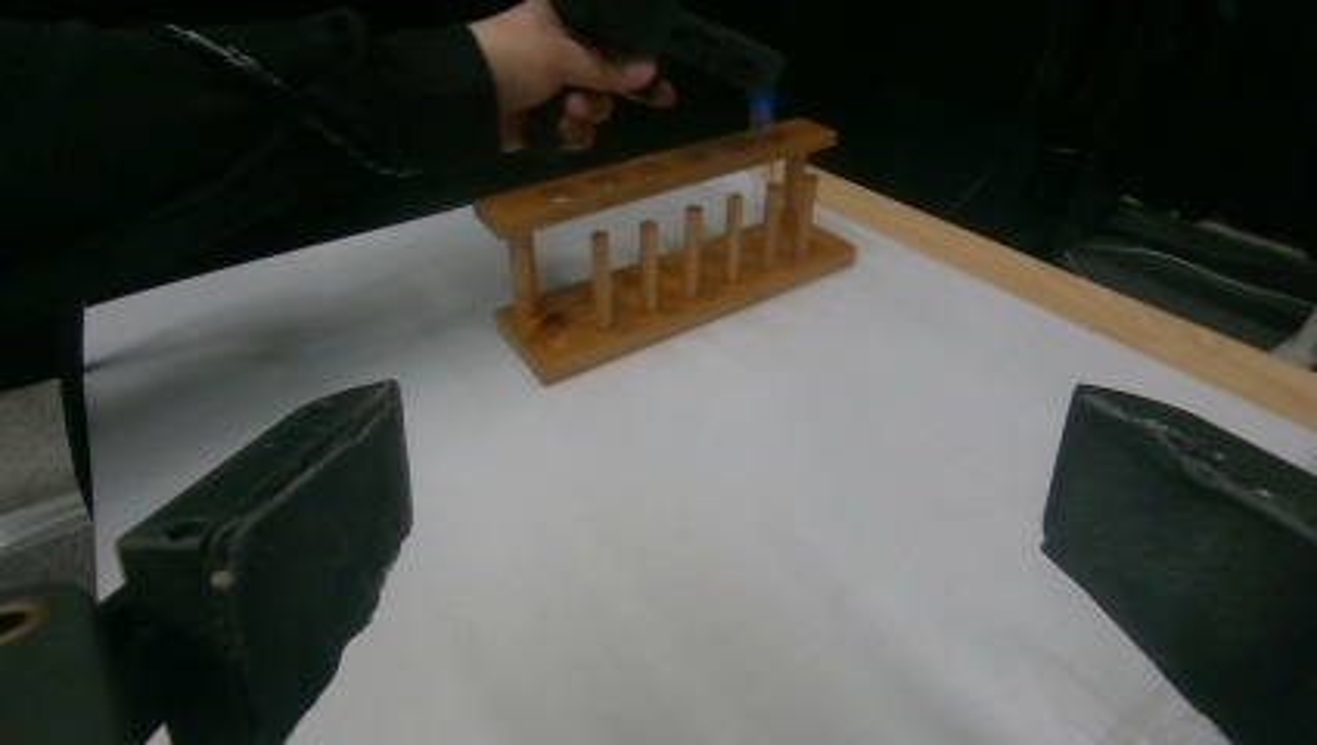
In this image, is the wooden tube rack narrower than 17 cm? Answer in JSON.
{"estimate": true}
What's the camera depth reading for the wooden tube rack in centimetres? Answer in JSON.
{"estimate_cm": 39.1}
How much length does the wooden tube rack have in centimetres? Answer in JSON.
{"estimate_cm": 19.7}
